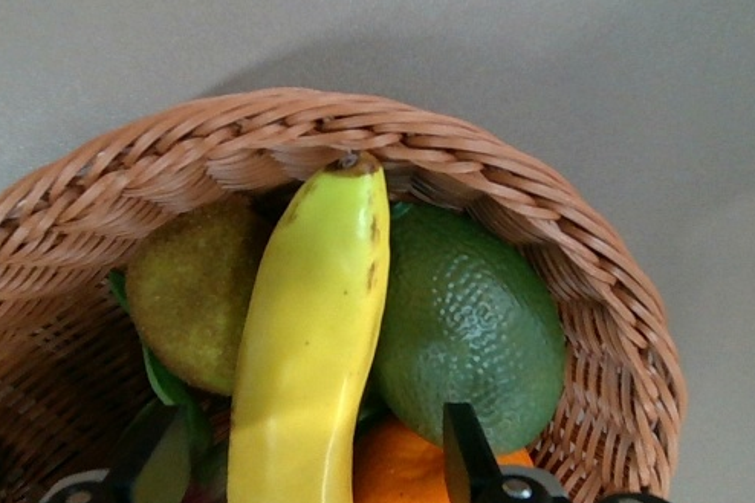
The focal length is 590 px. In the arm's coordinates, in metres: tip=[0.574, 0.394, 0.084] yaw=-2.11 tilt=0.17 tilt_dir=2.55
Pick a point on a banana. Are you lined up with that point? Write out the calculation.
Banana: at (303, 407)
Going straight down, the gripper lands at: (314, 425)
Gap right in the image ≈ -0.003 m
Gap up in the image ≈ 0.010 m
Image right, in the arm's axes = (cos(yaw), sin(yaw)) = (cos(-2.11), sin(-2.11)) = (-0.513, -0.858)
Image up, in the arm's axes = (-sin(yaw), cos(yaw)) = (0.858, -0.513)
Move = gap right × image right + gap up × image up = -0.003 × (-0.513, -0.858) + 0.010 × (0.858, -0.513) = (0.010, -0.003) m
Goal = tip + move = (0.574, 0.394) + (0.010, -0.003) = (0.584, 0.391) m
Length of the move = √(0.010² + (-0.003)²) = 0.010 m
Lined up (within 0.02 m)? 0.010 < 0.02, so yes
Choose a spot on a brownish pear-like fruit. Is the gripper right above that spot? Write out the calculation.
Brownish pear-like fruit: at (199, 292)
Going straight down, the gripper lands at: (314, 425)
Gap right in the image ≈ -0.038 m
Gap up in the image ≈ 0.028 m
Image right, in the arm's axes = (cos(yaw), sin(yaw)) = (cos(-2.11), sin(-2.11)) = (-0.513, -0.858)
Image up, in the arm's axes = (-sin(yaw), cos(yaw)) = (0.858, -0.513)
Move = gap right × image right + gap up × image up = -0.038 × (-0.513, -0.858) + 0.028 × (0.858, -0.513) = (0.044, 0.018) m
Goal = tip + move = (0.574, 0.394) + (0.044, 0.018) = (0.618, 0.412) m
Length of the move = √(0.044² + 0.018²) = 0.048 m
Lined up (within 0.02 m)? 0.048 ≥ 0.02, so no
